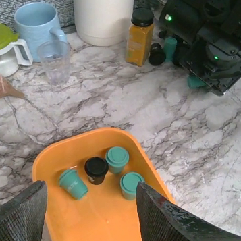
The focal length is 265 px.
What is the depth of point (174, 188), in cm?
42.5
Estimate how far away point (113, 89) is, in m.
0.545
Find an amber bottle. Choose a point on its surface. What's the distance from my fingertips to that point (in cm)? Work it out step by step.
Where the fingertips would meet: pixel (82, 186), depth ~ 15.0 cm
Amber bottle: pixel (139, 36), depth ~ 52.1 cm
Forward = object depth - fingertip depth = 52.1 - 15.0 = 37.1 cm
Right of the fingertips ~ 9.8 cm
Down from the fingertips ~ -25.3 cm
Distance = sqrt(forward**2 + right**2 + down**2) = sqrt(37.1**2 + 9.8**2 + (-25.3)**2) = 46.0 cm
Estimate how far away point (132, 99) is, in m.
0.529
